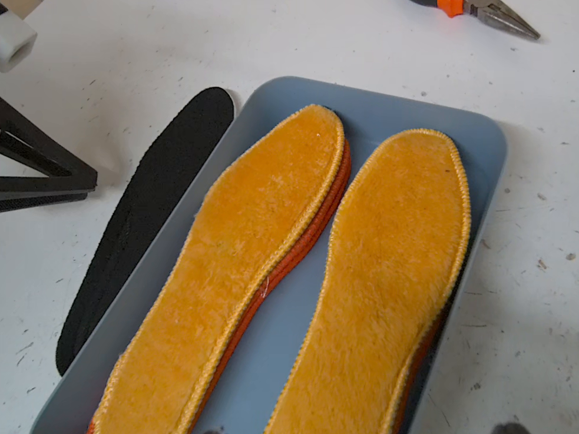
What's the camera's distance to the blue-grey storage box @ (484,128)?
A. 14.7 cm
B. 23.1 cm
B. 23.1 cm

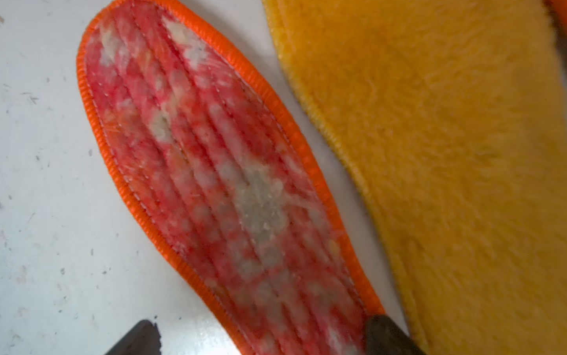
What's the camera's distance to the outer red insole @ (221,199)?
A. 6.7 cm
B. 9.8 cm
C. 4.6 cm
B. 9.8 cm

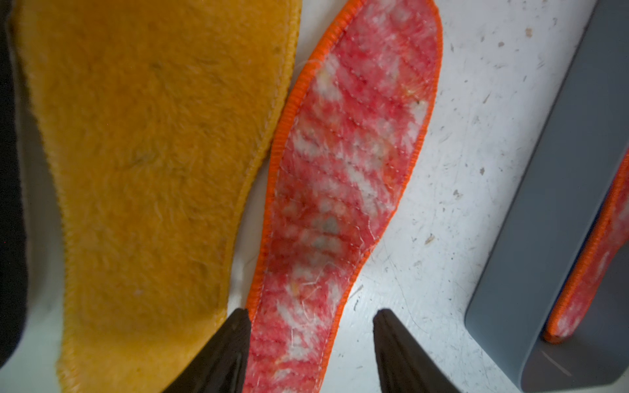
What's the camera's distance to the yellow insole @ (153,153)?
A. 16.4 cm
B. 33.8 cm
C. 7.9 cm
C. 7.9 cm

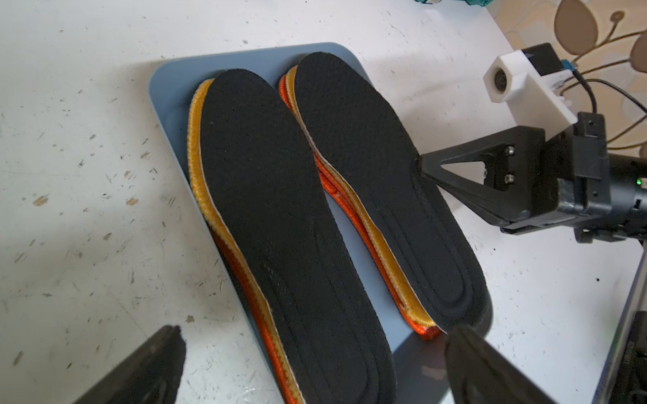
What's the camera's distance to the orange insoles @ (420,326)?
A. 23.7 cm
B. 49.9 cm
A. 23.7 cm

